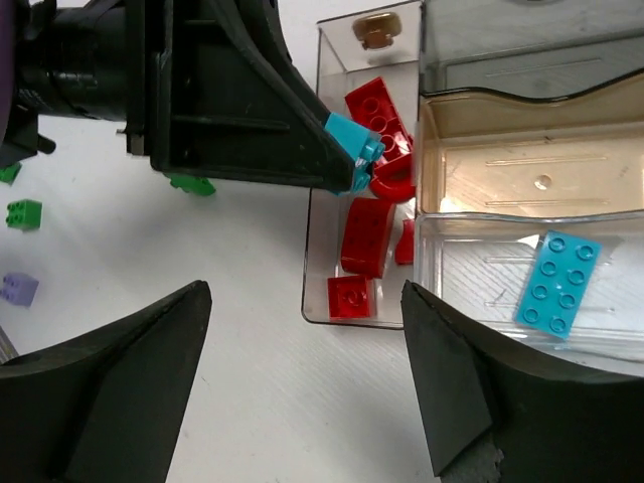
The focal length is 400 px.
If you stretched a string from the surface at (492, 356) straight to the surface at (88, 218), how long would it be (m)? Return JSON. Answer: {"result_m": 0.486}
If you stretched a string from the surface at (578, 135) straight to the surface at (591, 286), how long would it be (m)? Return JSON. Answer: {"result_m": 0.107}
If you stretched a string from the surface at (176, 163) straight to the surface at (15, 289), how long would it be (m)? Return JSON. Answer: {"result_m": 0.412}
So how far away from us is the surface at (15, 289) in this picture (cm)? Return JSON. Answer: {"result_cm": 45.2}
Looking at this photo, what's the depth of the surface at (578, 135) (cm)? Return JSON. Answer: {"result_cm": 27.7}
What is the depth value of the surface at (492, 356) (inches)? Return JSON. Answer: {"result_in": 3.2}
